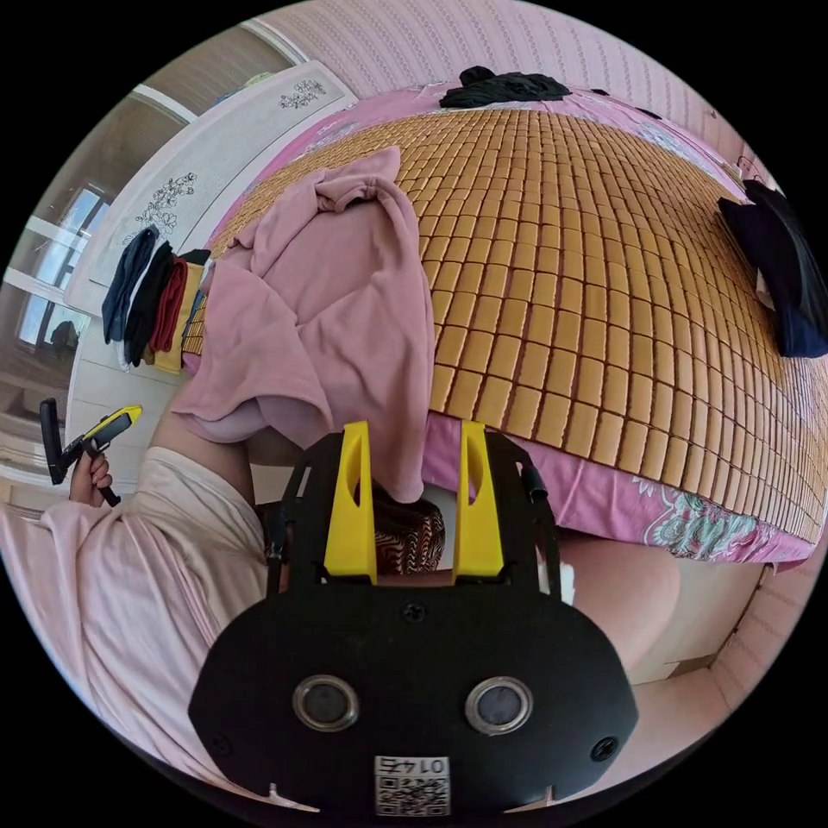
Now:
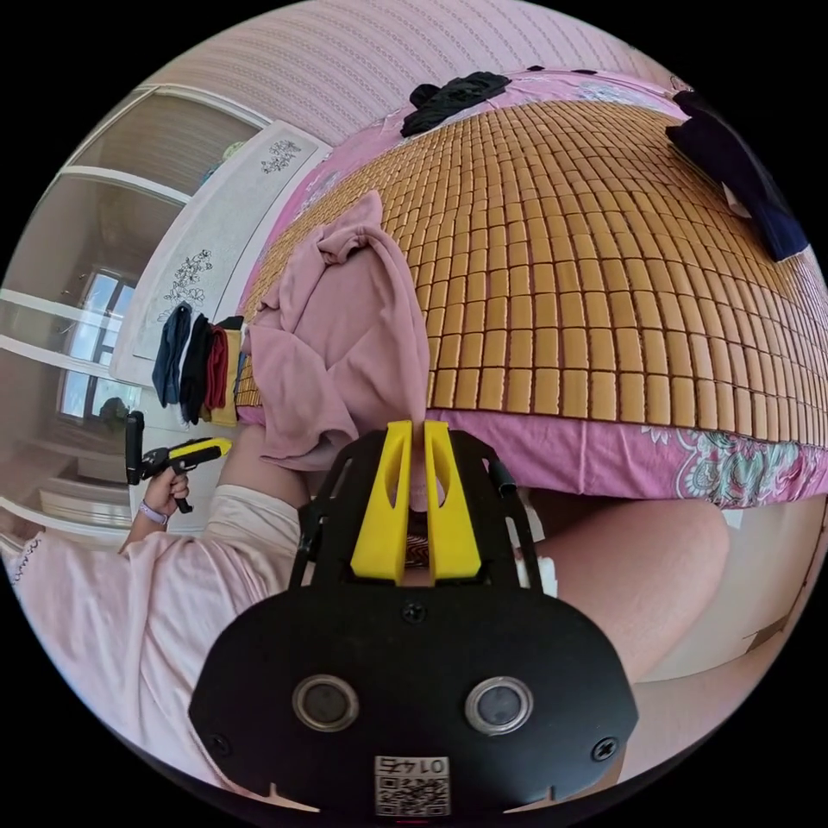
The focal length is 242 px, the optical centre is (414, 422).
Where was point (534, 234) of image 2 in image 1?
[568, 245]
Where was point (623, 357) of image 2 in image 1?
[633, 404]
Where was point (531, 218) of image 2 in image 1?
[568, 228]
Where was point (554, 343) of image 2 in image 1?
[570, 369]
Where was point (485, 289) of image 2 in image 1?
[504, 286]
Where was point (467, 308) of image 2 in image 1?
[480, 301]
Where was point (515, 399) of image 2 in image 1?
[517, 420]
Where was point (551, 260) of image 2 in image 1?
[582, 279]
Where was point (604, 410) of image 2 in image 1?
[605, 452]
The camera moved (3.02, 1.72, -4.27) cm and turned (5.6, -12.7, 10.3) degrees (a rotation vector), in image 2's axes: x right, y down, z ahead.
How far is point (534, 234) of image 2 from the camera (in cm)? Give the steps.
Match in image 1: (568, 245)
Lens distortion: too large to triangulate
Depth by eye ≈ 21.1 cm
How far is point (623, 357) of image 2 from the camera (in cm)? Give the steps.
Match in image 1: (633, 404)
Lens distortion: too large to triangulate
Depth by eye ≈ 15.2 cm
